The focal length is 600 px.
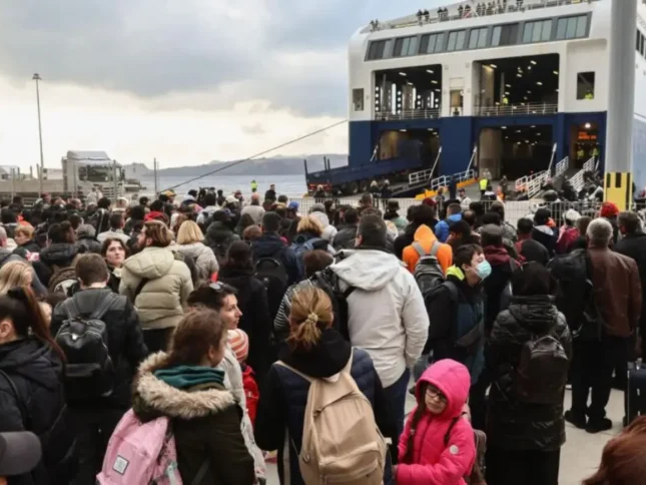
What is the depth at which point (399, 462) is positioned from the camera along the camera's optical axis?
3289mm

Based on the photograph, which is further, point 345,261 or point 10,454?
point 345,261

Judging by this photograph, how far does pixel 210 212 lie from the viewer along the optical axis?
10.5m

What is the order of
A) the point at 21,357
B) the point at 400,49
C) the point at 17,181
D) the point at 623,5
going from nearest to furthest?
1. the point at 21,357
2. the point at 623,5
3. the point at 17,181
4. the point at 400,49

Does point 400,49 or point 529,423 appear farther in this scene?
point 400,49

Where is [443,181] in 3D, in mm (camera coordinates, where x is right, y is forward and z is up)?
(6908, 34128, 3479)

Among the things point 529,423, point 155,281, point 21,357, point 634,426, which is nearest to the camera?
point 634,426

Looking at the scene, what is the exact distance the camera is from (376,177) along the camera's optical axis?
34904 mm

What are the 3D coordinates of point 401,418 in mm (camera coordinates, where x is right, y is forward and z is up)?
(606, 4612, -1360)

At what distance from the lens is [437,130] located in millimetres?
38363

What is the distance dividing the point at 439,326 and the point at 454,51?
3266 cm

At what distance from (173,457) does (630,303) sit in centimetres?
454

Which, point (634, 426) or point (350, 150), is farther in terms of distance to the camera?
point (350, 150)

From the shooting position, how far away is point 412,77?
40324 mm

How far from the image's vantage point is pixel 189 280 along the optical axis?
16.3ft

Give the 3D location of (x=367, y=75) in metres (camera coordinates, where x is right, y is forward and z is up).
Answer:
(2.72, 36.67, 10.24)

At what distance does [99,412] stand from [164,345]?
0.95 m

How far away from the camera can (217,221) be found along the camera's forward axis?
7.51 m

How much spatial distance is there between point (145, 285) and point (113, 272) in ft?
3.28

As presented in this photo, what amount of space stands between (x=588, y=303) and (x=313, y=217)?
3242 millimetres

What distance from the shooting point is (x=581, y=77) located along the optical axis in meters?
32.5

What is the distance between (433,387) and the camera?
3.10m

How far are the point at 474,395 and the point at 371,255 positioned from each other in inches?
66.7
